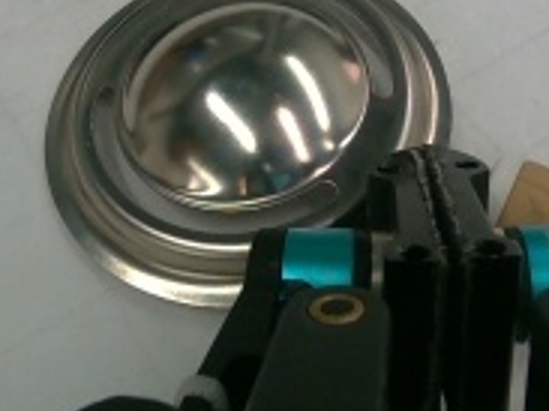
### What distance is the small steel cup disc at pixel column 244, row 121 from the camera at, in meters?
0.118 m

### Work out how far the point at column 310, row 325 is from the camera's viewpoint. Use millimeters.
64 mm

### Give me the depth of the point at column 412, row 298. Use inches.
2.9 in

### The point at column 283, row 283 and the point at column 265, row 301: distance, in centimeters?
0.3 cm

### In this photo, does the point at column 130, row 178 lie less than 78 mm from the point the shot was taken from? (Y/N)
N

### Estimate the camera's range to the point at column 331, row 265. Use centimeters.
7.7 cm

